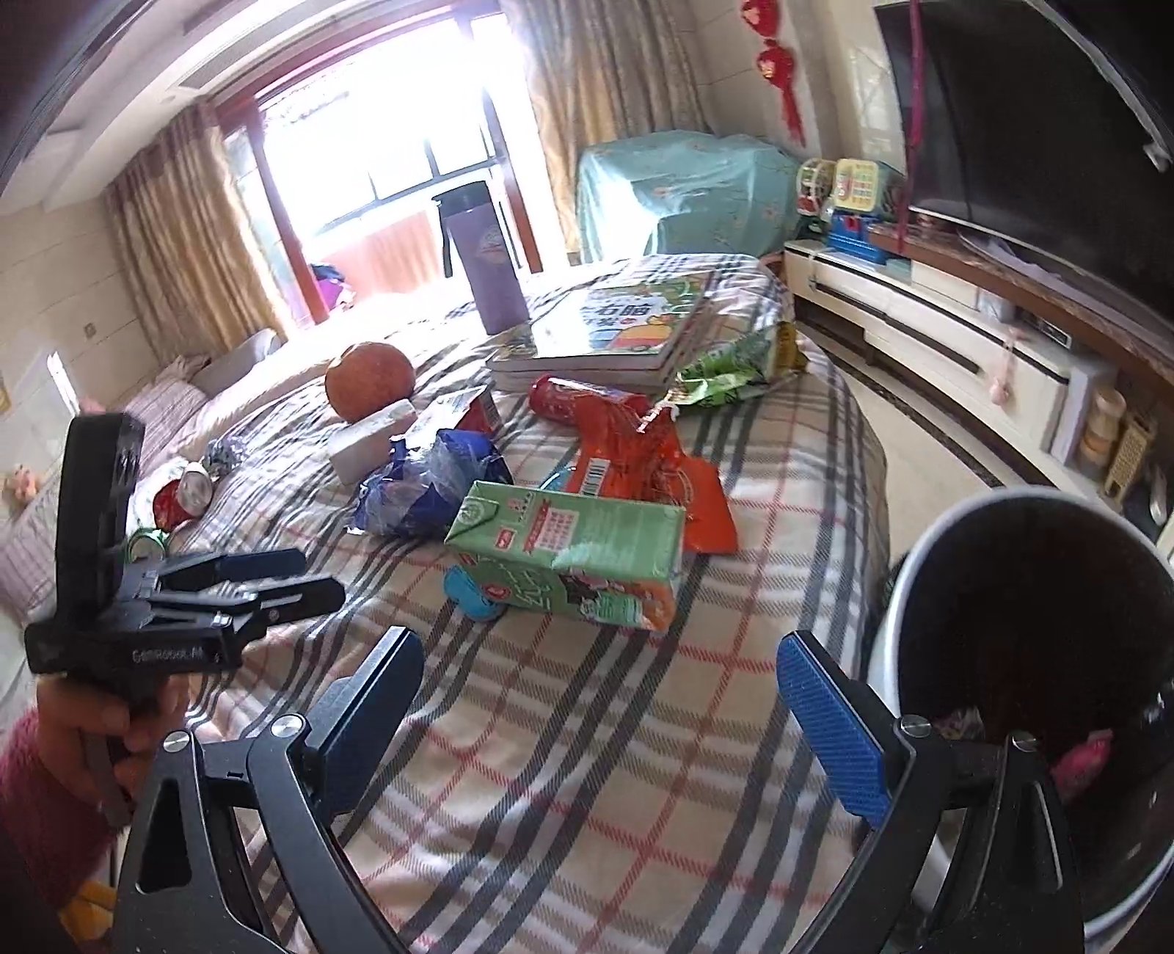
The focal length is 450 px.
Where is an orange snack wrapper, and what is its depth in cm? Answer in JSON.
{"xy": [629, 459], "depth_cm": 19.4}
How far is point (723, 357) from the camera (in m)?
0.281
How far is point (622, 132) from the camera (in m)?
1.809
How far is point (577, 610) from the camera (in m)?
0.178
